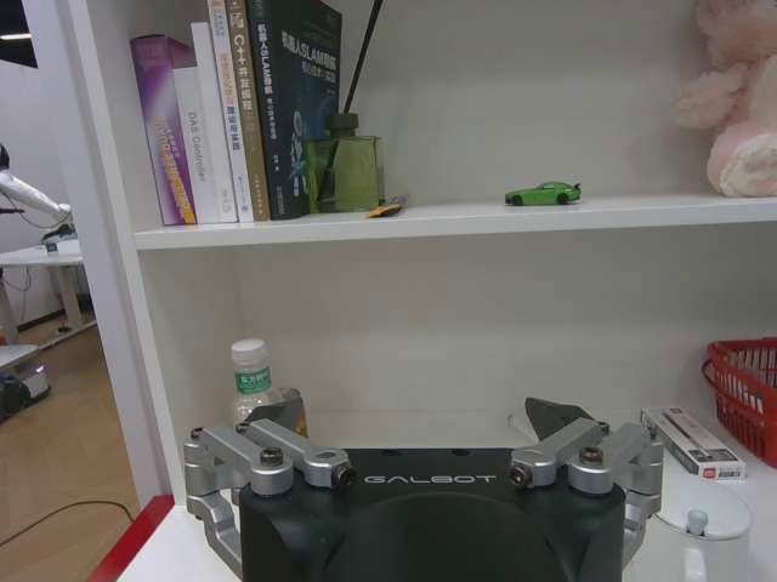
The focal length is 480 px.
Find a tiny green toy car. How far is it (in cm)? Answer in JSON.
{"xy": [542, 192], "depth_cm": 52.5}
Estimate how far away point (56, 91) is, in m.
0.71
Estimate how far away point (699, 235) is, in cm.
68.4
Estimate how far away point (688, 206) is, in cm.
45.4
